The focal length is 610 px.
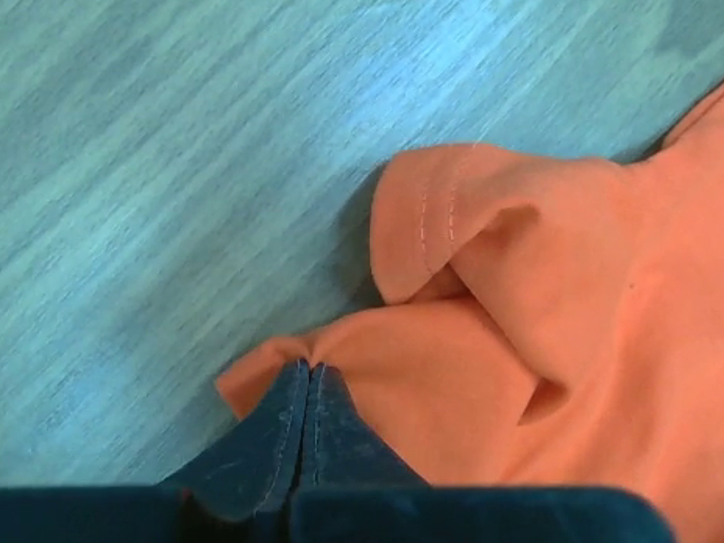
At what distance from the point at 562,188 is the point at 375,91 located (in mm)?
55

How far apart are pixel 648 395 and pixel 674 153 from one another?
0.071 m

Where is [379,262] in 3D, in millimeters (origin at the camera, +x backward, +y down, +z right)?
(-158, -2, 4)

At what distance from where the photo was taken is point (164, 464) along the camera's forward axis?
16.1 cm

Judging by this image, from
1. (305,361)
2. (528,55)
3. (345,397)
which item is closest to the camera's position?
(345,397)

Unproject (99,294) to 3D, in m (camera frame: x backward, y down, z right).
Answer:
(-0.155, 0.006, -0.068)

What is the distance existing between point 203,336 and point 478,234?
0.076 metres

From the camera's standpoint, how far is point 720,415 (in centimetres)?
19.1

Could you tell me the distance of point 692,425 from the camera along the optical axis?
0.188 meters

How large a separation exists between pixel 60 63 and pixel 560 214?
12.8 cm

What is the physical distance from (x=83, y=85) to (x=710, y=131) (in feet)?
0.577

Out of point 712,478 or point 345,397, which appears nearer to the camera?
point 345,397

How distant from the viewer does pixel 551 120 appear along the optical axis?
0.178 m

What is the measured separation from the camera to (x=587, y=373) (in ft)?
0.548

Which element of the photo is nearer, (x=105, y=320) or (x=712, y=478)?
(x=105, y=320)

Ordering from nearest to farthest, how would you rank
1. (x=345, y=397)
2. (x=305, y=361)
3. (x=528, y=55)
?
(x=345, y=397), (x=305, y=361), (x=528, y=55)

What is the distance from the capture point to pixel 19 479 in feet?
0.503

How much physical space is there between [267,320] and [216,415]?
3.0cm

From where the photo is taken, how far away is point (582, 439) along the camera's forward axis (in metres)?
0.178

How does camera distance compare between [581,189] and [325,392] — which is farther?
[581,189]

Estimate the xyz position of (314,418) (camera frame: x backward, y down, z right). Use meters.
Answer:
(-0.103, 0.025, -0.008)

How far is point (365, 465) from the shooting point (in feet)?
0.272

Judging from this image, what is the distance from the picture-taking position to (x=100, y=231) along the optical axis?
0.154 m
